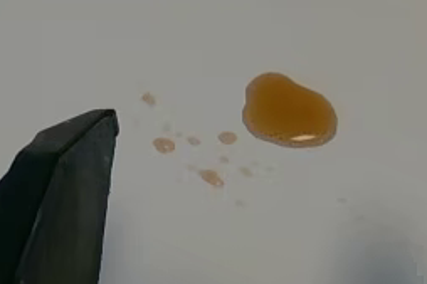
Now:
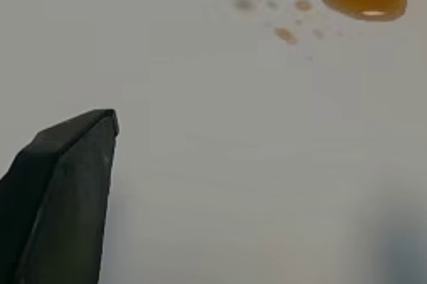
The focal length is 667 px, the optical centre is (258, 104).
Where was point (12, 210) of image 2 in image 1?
on the gripper
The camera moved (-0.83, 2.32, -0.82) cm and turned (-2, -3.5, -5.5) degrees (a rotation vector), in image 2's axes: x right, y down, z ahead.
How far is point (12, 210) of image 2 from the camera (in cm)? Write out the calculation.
Same point in image 1: it moves with the camera, so can't triangulate
Depth by eye ≈ 8.1 cm
